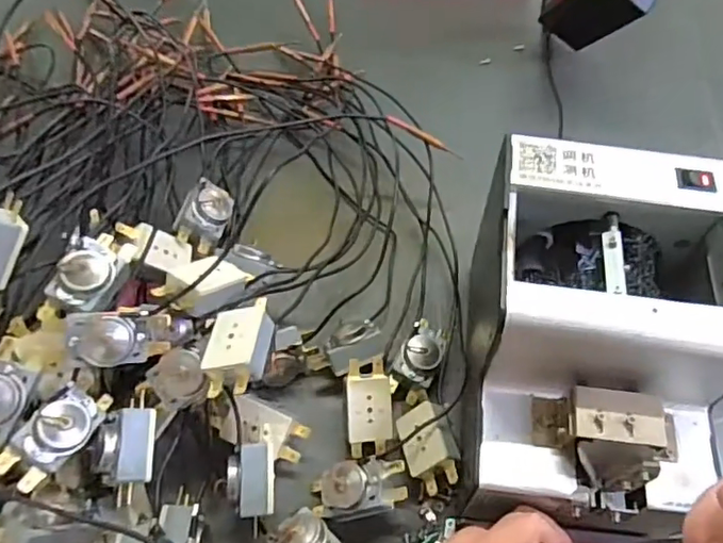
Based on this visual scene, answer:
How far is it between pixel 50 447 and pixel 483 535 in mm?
222

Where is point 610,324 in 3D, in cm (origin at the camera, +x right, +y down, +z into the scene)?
(11.6, 2.5, 27.2)

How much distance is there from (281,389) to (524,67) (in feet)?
1.259

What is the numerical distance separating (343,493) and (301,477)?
0.145ft

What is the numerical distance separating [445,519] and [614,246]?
0.621 feet

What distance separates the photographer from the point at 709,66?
0.575 meters

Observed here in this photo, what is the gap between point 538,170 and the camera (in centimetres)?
31.6

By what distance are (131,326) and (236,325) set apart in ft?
0.180

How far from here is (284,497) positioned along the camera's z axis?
14.76 inches

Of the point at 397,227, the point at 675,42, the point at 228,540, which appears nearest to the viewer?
the point at 228,540

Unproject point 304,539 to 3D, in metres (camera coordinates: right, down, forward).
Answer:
(-0.030, 0.144, 0.332)

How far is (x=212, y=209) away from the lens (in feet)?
1.349

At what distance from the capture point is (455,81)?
1.874 feet

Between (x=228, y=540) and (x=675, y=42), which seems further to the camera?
(x=675, y=42)

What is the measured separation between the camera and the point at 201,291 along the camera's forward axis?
0.336 meters

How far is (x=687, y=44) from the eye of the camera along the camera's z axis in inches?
23.15

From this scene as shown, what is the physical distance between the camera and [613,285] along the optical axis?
0.975ft

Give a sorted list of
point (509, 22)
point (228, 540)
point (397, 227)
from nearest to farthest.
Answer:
1. point (228, 540)
2. point (397, 227)
3. point (509, 22)

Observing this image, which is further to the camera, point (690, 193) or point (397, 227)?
point (397, 227)

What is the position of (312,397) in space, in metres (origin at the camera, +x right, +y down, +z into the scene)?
(-0.031, 0.084, 0.408)

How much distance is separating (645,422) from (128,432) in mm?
266

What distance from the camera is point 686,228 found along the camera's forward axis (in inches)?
12.73
